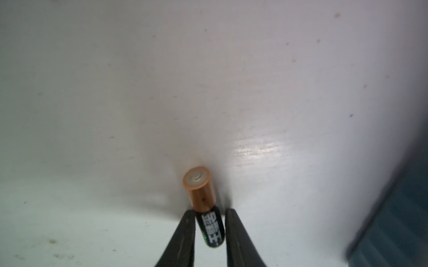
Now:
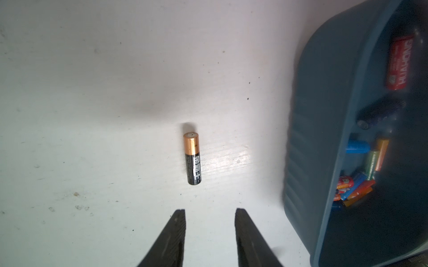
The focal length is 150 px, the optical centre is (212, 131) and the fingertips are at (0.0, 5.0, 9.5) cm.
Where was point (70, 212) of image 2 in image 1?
[46, 261]
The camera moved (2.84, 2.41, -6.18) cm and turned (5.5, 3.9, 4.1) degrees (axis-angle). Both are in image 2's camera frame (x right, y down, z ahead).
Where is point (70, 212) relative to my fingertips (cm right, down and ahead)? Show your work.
Match in image 1: (46, 261)
Lens distortion: small
With the camera's turn undone = (46, 261) rotated by (-5.5, -3.9, -4.1) degrees = (14, 317)
Parallax in y = 317 − 212 = 105 px
Pixels from centre = 317 − 131 = 186 px
Depth = (focal length × move down − pixels from centre × move ahead) ÷ parallax = (150 × 2.41 − 186 × (-6.18)) ÷ 105 = (361.5 − (-1149.48)) ÷ 105 = 1510.98 ÷ 105 = 14.4 cm
Right of the camera ≈ -13.7 cm
Down from the camera ≈ 7.3 cm
Offset = (right, down, depth) − fingertips = (-13.7, 7.3, 14.4) − (0.0, 5.0, 9.5) = (-13.7, 2.3, 4.9) cm
Between the fingers? no
